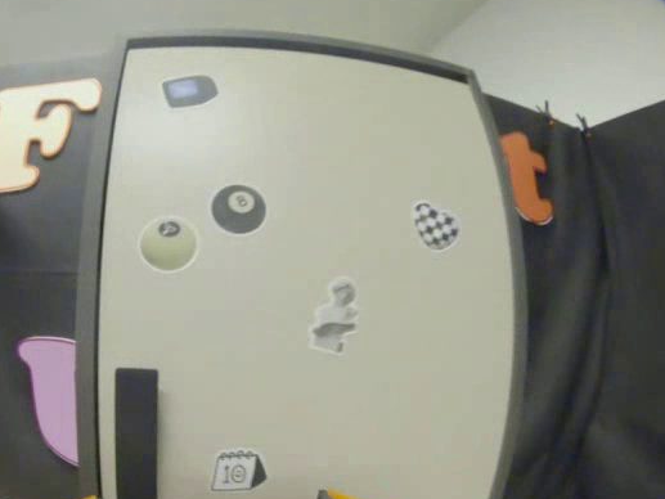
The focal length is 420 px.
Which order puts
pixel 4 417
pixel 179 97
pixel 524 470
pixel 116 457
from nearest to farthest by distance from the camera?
pixel 116 457, pixel 179 97, pixel 4 417, pixel 524 470

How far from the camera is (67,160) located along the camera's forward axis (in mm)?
660

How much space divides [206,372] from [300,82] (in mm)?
295

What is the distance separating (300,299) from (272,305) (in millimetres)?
22

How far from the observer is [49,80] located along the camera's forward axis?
0.713 metres

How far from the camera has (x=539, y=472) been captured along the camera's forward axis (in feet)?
2.666

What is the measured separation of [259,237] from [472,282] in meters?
0.184

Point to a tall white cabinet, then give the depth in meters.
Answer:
[301, 359], 0.295 meters

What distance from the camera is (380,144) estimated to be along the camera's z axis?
0.359m

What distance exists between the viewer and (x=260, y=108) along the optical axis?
341mm

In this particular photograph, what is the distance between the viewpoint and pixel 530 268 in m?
0.898

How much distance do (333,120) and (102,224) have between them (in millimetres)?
215

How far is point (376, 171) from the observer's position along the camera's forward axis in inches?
13.78

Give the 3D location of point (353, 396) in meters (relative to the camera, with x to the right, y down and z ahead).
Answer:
(0.019, 0.124, 0.299)

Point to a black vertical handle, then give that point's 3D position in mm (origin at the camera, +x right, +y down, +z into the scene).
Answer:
[136,450], at (-130, 157, 234)

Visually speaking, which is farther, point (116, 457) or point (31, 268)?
point (31, 268)

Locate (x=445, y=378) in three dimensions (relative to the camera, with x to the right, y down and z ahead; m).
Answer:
(0.097, 0.114, 0.324)

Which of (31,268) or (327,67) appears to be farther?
(31,268)

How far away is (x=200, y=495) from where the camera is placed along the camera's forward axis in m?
0.249
